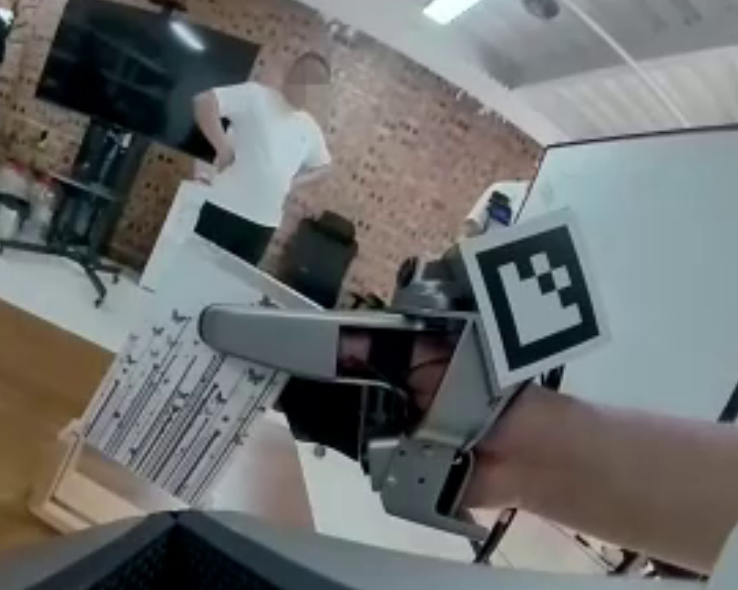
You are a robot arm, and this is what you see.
Operator: Compute the norm of the vector from the holder seen at (86, 493) to the card seen at (168, 400). Answer in inches. Roughly is fine. Tell me briefly.
Robot: Looks like 4 inches.
Operator: Order pixel (80, 296) and the holder seen at (86, 493) by distance to the camera: which is closest? Tell me briefly.
Robot: Closer: the holder seen at (86, 493)
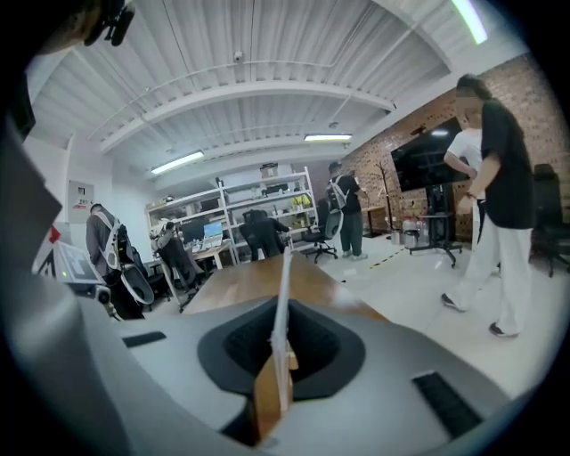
Operator: Compute the norm of the vector from pixel (237, 158) to pixel (230, 240). Answer in inches. Roughly is fine. Tell me briefly.
Robot: Looks like 78 inches.
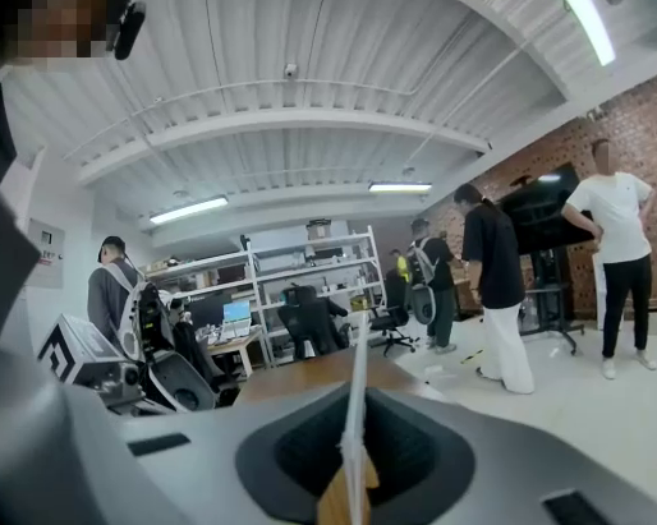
Operator: Compute the norm of the vector from pixel (441, 337) to pixel (297, 249). Answer in inches. Roughly is fine. Tell me briefly.
Robot: Looks like 94 inches.
